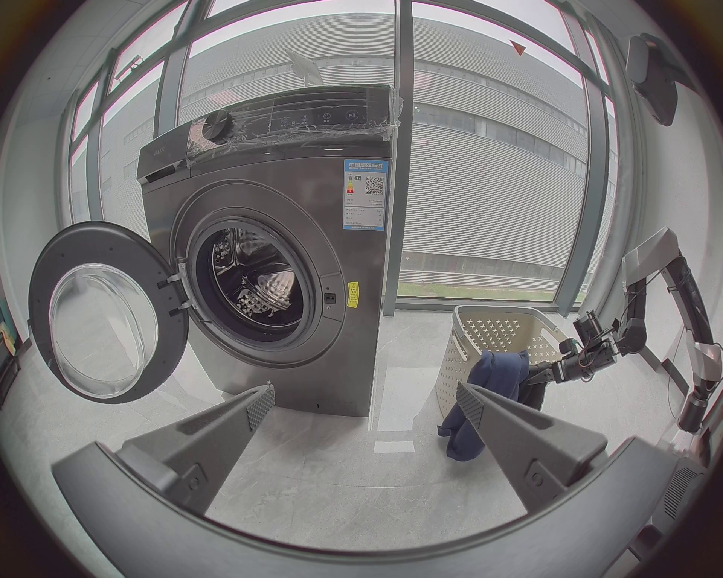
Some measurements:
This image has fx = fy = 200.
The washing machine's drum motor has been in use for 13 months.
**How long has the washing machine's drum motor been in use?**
The drum motor has been in use for 13 months.

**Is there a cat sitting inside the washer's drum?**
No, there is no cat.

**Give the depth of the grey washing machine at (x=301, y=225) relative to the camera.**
32.1 centimetres

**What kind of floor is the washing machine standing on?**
A pale, shiny tiled floor

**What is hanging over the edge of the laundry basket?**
A dark blue cloth is hanging over the edge of the basket.

